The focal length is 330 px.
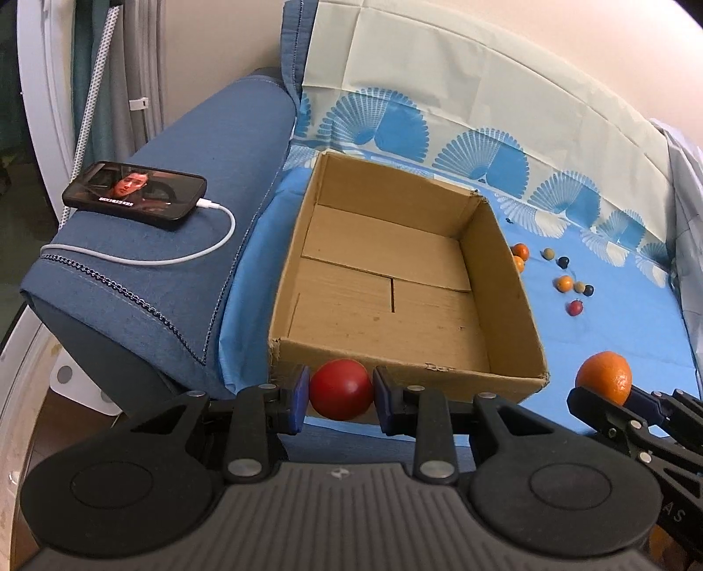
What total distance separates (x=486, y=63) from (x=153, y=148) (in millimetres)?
713

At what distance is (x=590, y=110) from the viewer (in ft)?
1.914

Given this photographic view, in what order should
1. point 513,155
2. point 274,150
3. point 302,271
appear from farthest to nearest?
point 513,155, point 274,150, point 302,271

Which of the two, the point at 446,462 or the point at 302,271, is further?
the point at 302,271

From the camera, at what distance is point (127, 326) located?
0.215 metres

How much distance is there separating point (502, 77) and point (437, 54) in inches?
6.66

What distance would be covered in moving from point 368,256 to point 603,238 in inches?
33.46

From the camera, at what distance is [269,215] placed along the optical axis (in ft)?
1.765

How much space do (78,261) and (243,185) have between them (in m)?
0.240

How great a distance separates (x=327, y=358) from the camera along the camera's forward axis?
0.851ft

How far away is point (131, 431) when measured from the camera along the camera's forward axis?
6.3 centimetres

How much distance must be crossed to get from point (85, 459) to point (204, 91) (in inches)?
42.40

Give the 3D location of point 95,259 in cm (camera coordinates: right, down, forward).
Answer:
(-21.2, -2.9, 22.0)

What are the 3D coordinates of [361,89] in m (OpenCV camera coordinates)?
(0.041, -0.453, 0.625)

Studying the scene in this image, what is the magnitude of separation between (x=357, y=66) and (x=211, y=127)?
38.3cm

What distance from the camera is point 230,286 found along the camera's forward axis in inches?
15.92

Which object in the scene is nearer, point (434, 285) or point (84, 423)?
point (434, 285)

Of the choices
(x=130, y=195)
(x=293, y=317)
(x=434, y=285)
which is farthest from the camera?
(x=434, y=285)

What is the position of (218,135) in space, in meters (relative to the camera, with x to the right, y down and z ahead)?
(-0.181, -0.230, 0.410)

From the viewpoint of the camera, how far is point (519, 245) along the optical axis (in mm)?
598

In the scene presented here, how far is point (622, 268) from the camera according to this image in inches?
28.16

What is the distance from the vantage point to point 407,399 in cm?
10.6

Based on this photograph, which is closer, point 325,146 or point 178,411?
point 178,411
